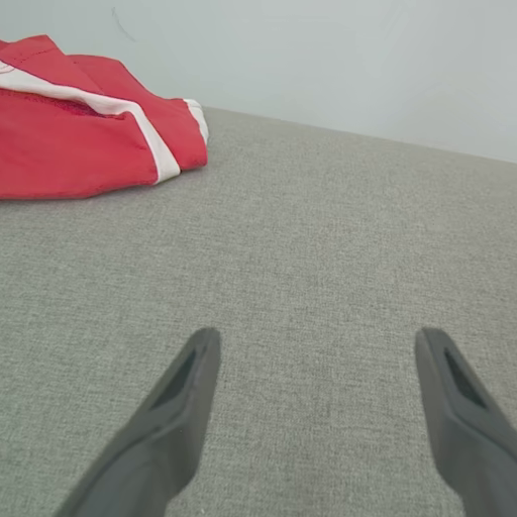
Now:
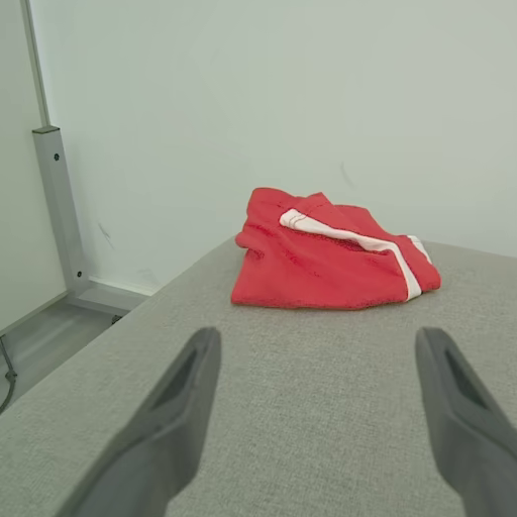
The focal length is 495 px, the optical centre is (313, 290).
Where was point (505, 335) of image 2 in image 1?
[281, 221]
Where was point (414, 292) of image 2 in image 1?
[168, 170]
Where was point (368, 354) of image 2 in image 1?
[85, 260]
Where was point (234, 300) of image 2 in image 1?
out of view
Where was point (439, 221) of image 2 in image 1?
[243, 89]
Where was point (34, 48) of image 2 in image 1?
out of view
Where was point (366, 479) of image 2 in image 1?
[45, 448]
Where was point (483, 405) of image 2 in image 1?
on the gripper
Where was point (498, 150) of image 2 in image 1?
out of view
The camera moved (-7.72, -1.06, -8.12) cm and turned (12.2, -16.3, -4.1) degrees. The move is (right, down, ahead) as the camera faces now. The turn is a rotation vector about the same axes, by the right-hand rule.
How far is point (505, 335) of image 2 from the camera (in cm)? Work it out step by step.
Match in image 1: (281, 221)
Lens distortion: small
With the camera's turn undone = (281, 221) rotated by (-12.2, 16.3, 4.1) degrees = (425, 330)
Disparity in x = 425 − 505 = -80 px
Pixels from centre = 425 − 313 = 112 px
Depth = (focal length × move right − pixels from centre × move ahead) ÷ disparity = (495 × (-7.72) − 112 × (-8.12)) ÷ (-80) = (-3821.4 − (-909.44)) ÷ (-80) = -2911.96 ÷ (-80) = 36.4 cm
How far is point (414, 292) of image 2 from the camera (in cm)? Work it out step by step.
Match in image 1: (168, 170)
Lens distortion: small
With the camera's turn undone = (168, 170) rotated by (-12.2, 16.3, 4.1) degrees = (320, 276)
Disparity in x = 320 − 414 = -94 px
Pixels from centre = 320 − 313 = 7 px
Depth = (focal length × move right − pixels from centre × move ahead) ÷ disparity = (495 × (-7.72) − 7 × (-8.12)) ÷ (-94) = (-3821.4 − (-56.84)) ÷ (-94) = -3764.56 ÷ (-94) = 40.0 cm
